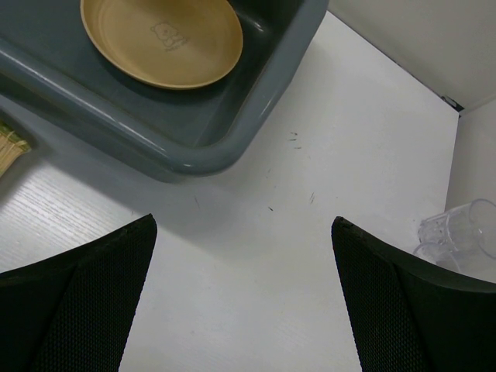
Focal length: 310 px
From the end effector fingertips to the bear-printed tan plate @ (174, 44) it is 33 cm.
